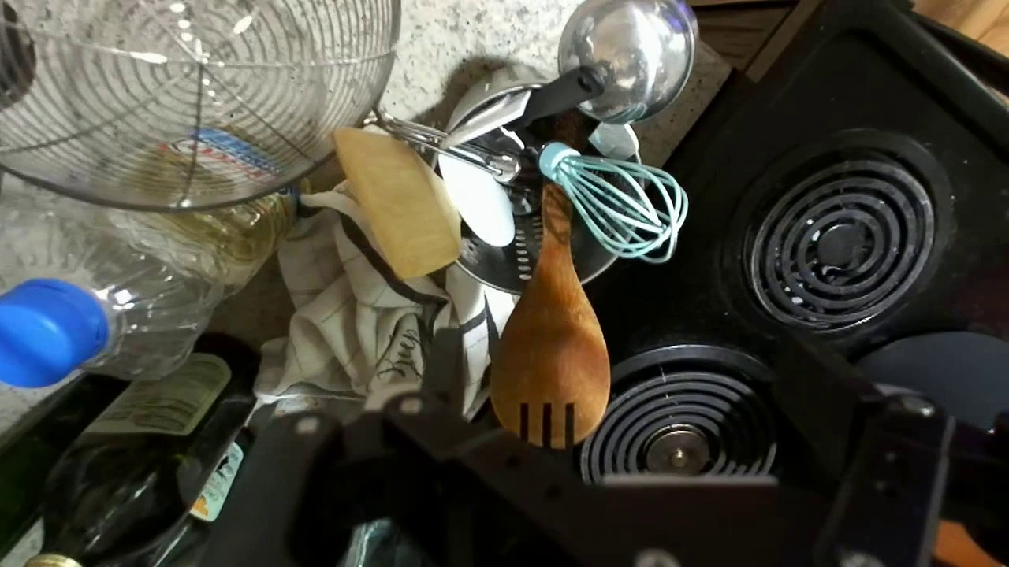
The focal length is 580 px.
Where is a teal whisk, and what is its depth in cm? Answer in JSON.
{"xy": [623, 201], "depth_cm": 29.2}
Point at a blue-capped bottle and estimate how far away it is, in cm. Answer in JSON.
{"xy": [51, 331], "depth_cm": 23.3}
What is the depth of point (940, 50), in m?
0.412
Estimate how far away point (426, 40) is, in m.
0.446
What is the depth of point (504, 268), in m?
0.343
